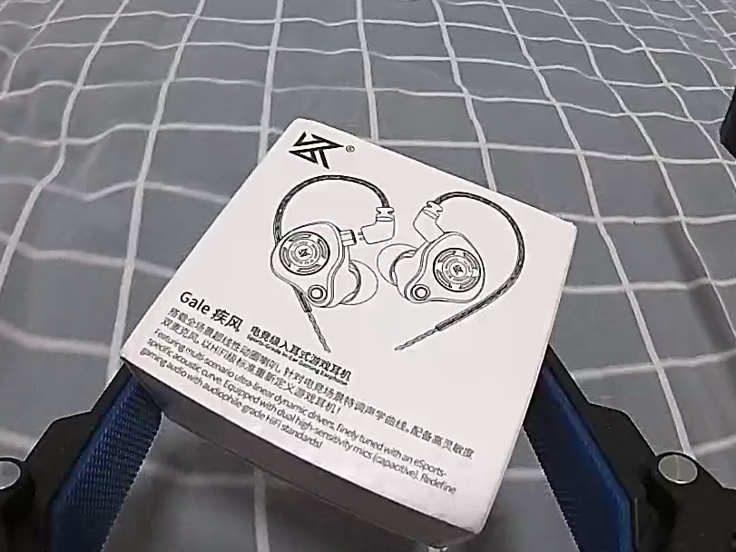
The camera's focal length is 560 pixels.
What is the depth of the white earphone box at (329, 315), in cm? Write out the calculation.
True span ≈ 6.9 cm
Edge pixels: (187, 257), (529, 397)
Span in the image = √((529 - 187)² + (397 - 257)²) = 370 px
Depth = focal length × true span / span in the image = 560 × 6.9 / 370 = 10.4 cm
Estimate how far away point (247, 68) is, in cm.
27.7
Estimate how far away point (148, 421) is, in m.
0.10
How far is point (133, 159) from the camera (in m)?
0.23
